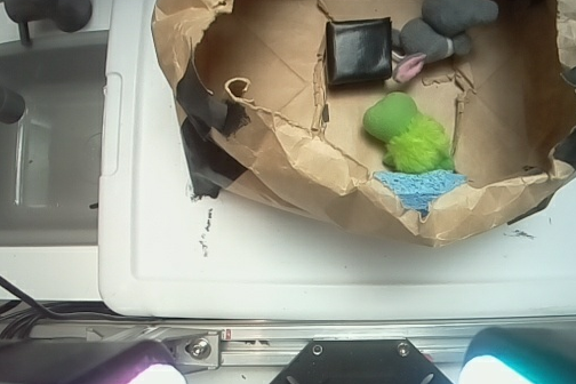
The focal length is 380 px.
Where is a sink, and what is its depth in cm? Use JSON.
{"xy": [25, 145], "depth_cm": 32.7}
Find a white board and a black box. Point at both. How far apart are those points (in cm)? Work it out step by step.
White board: at (338, 253), depth: about 28.8 cm
Black box: at (358, 49), depth: about 26.8 cm
Gap in the image plane: about 14.8 cm
Depth gap = 28.8 - 26.8 = 2.0 cm
Straight-line distance = sqrt(gap in the image plane^2 + depth gap^2) = sqrt(14.8^2 + 2.0^2) = 14.9 cm
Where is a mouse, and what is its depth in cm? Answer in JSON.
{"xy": [447, 23], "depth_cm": 25.4}
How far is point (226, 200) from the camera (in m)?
0.29
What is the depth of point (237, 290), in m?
0.29
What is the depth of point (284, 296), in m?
0.29
